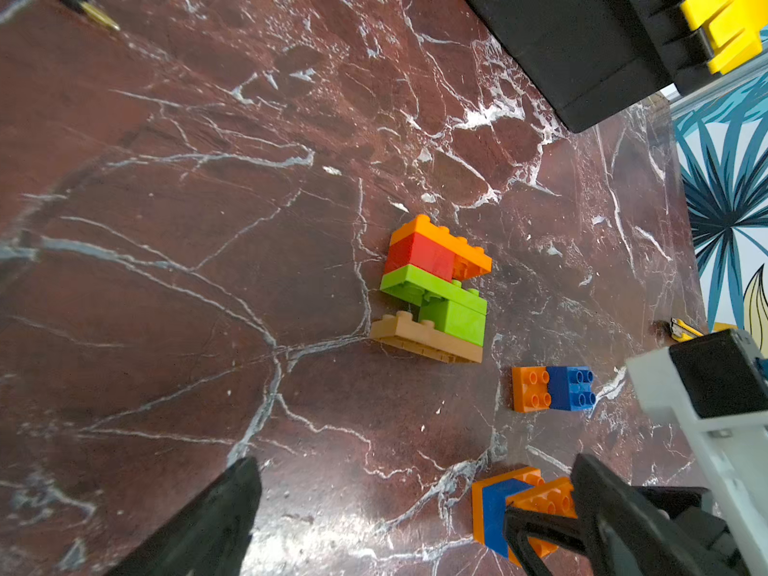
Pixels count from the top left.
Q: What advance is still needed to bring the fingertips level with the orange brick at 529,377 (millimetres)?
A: ~131 millimetres.
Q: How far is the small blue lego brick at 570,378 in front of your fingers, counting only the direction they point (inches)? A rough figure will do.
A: ~5 inches.
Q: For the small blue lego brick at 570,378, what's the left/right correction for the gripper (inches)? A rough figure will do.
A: Right: 5 inches.
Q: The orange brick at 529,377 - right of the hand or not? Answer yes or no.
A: Yes.
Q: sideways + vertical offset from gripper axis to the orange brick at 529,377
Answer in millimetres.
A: Right: 89 millimetres, down: 83 millimetres.
